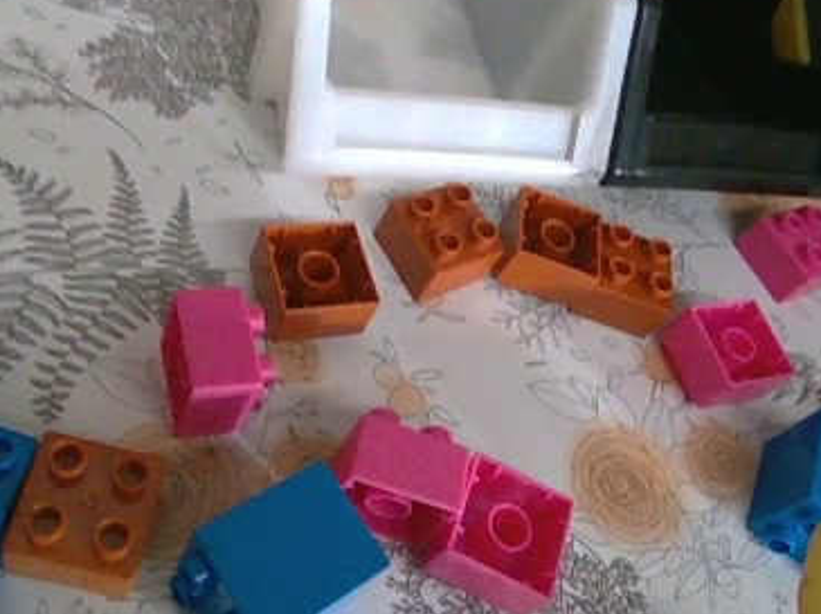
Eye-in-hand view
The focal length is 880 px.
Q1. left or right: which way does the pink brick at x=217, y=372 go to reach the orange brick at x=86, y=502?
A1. left

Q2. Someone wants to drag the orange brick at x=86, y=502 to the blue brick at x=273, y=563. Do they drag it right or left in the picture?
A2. right

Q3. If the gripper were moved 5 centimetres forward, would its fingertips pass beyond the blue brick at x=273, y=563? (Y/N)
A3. N

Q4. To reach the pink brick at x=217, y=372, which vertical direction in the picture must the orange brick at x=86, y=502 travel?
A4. up

